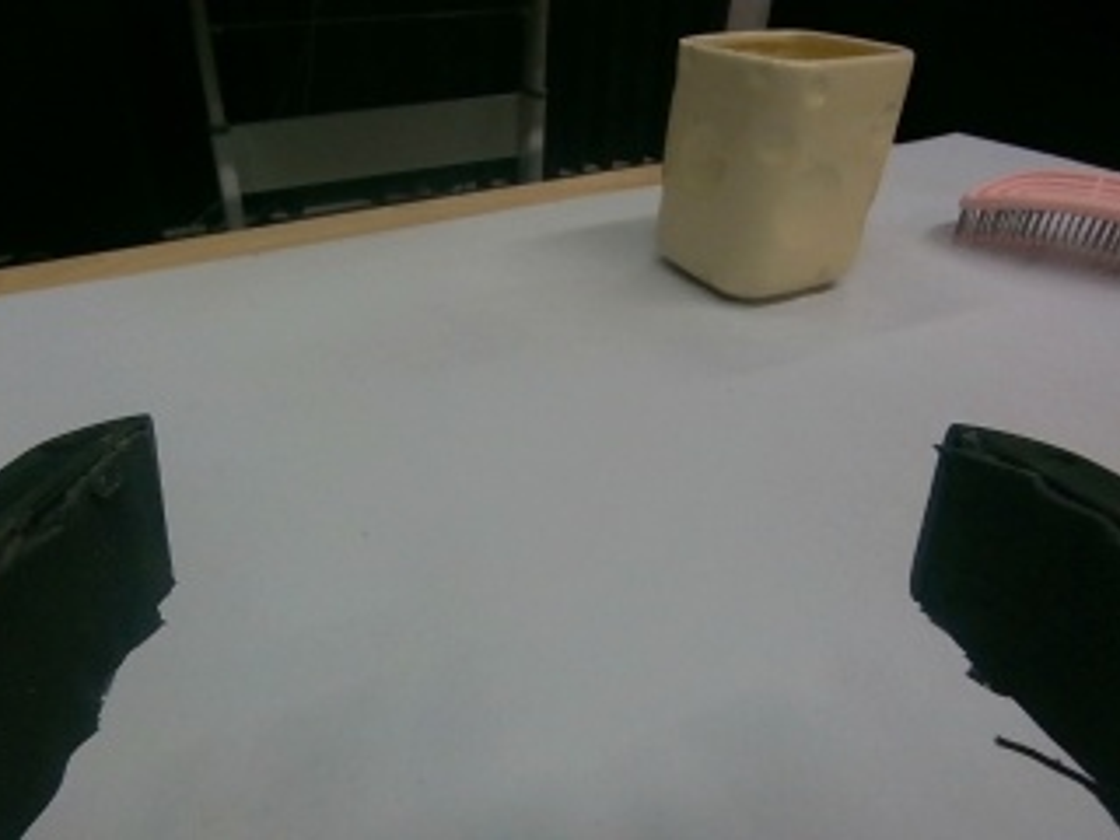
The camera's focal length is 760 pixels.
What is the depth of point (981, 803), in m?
0.169
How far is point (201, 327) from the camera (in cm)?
35.9
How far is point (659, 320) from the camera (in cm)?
36.1
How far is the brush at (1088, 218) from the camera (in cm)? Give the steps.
Real size ≈ 4.5 cm
Edges: (1082, 253), (1098, 174)
Apparent size = √((1098 - 1082)² + (253 - 174)²) = 81 px
Distance from the camera = focal length × real size / apparent size = 760 × 4.5 / 81 = 42.2 cm
